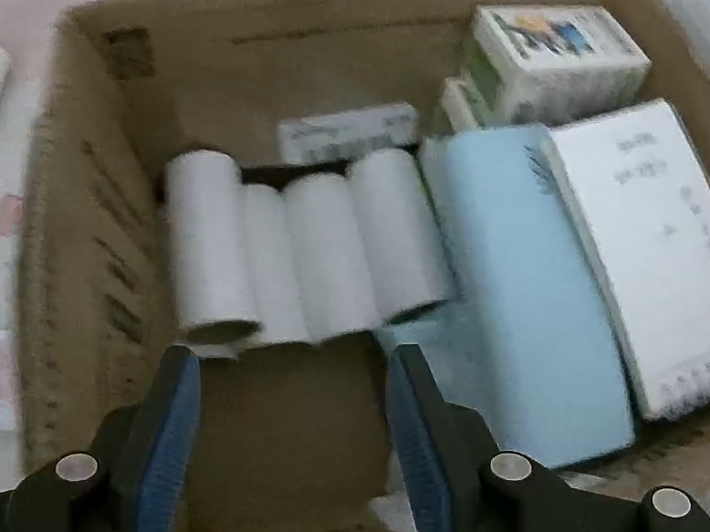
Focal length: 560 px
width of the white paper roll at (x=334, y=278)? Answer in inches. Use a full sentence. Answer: The physical width of the white paper roll at (x=334, y=278) comes out to 1.5 inches.
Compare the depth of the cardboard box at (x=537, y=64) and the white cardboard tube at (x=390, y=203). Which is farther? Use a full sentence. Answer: Ranking the cardboard box at (x=537, y=64) and the white cardboard tube at (x=390, y=203) by depth, the farther comes out as the white cardboard tube.
